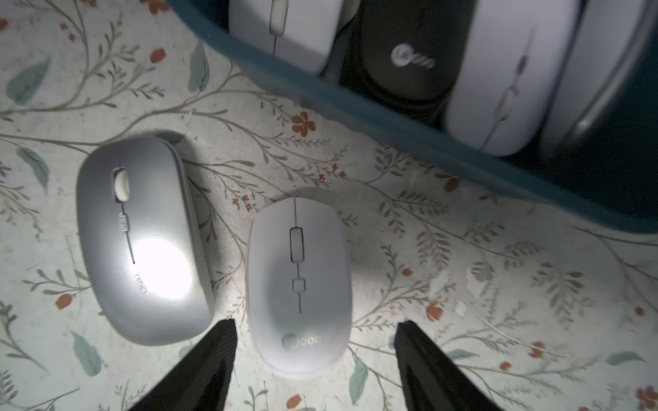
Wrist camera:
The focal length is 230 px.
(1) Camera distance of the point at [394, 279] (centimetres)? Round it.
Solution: 15 centimetres
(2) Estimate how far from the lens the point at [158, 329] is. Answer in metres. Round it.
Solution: 0.12 metres
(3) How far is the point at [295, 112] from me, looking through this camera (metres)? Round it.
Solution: 0.14 metres
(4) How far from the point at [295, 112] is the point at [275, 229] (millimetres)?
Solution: 67 millimetres
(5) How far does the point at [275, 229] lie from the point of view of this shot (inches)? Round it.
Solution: 5 inches
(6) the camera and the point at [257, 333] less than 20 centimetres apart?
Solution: yes
